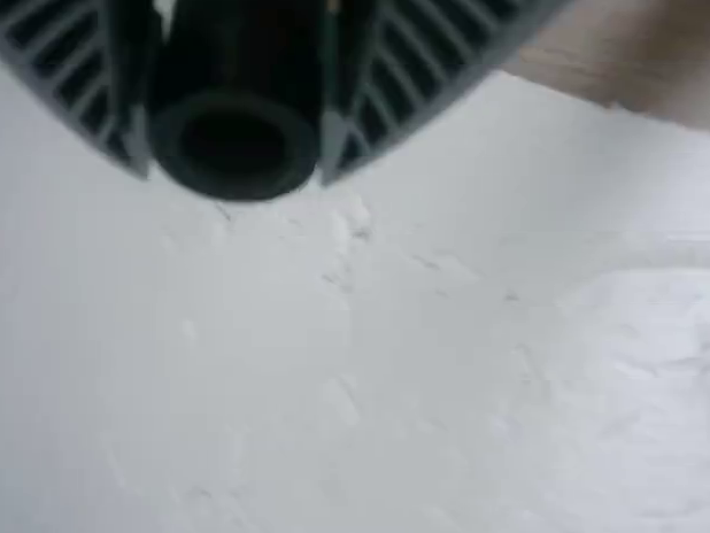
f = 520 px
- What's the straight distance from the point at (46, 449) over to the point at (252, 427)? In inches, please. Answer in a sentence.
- The vector from the point at (46, 449) to the point at (252, 427) has a length of 4.1in.
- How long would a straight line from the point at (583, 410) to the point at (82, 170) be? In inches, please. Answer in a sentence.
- The segment joining the point at (583, 410) and the point at (82, 170) has a length of 10.7in.
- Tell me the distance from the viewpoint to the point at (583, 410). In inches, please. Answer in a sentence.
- The distance between the lens and the point at (583, 410) is 10.2in.
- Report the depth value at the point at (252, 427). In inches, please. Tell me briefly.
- From the lens, the point at (252, 427) is about 10.3in away.
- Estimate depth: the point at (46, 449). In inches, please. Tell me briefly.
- Measured from the camera, the point at (46, 449) is 10.4in away.
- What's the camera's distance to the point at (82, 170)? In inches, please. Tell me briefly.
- The scene depth at the point at (82, 170) is 9.9in.
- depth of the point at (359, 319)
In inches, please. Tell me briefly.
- The point at (359, 319) is at a depth of 10.2in.
